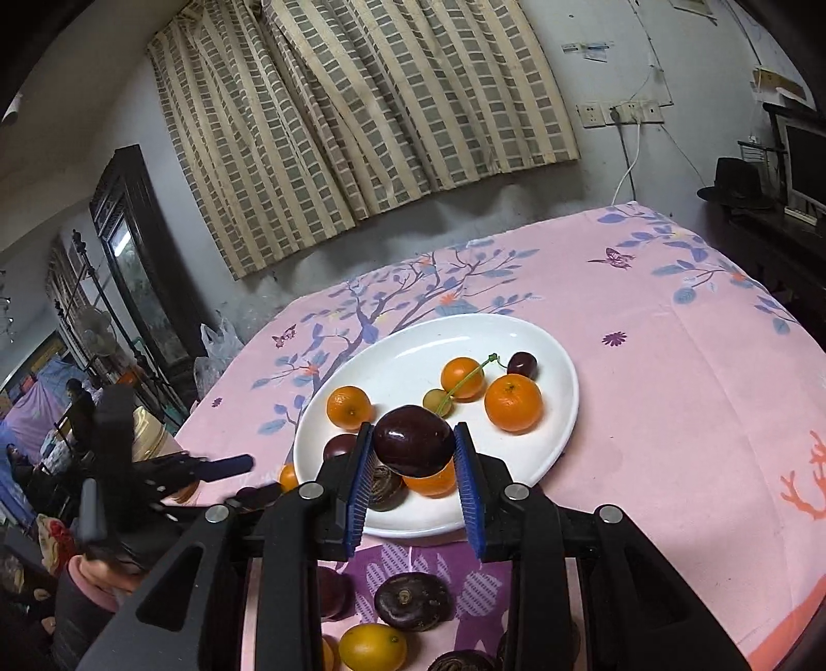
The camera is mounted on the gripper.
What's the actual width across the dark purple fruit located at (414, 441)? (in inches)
1.2 inches
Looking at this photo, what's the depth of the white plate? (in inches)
14.3 inches
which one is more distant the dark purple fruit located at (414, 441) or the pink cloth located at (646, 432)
The pink cloth
